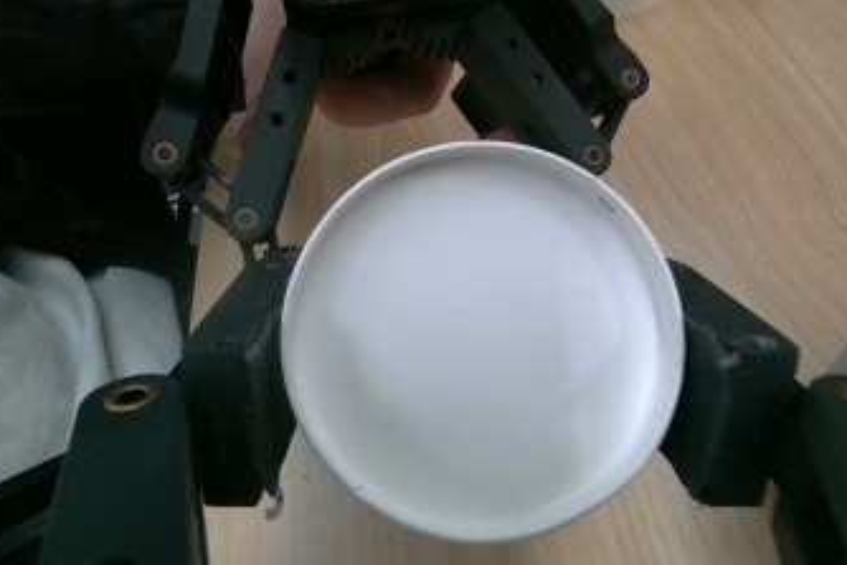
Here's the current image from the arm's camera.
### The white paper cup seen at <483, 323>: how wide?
5.4 centimeters

